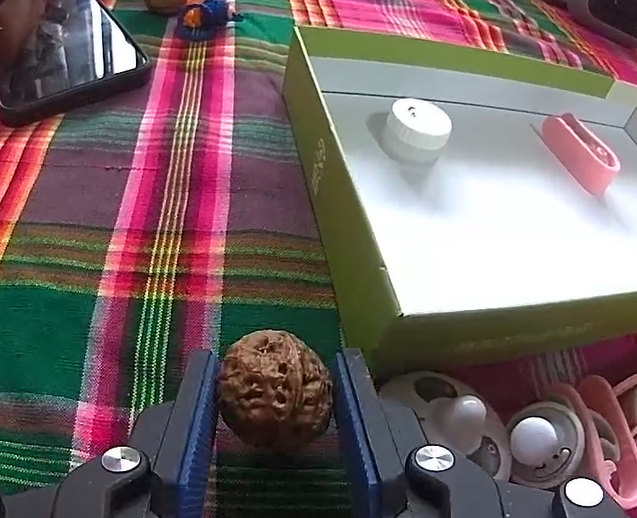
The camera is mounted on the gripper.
Q: How far is pixel (x=515, y=34) to pixel (x=350, y=440)? I need it in mm.
A: 359 mm
Q: What's the as-the-crow-flies distance from pixel (x=613, y=353) to pixel (x=90, y=225)? I need it in mm.
A: 201 mm
Q: So is pixel (x=537, y=170) further from the camera than 560 mm, would you say?
A: No
Q: Looking at this photo, what's the depth of pixel (x=90, y=225)? I need it in mm.
A: 157 mm
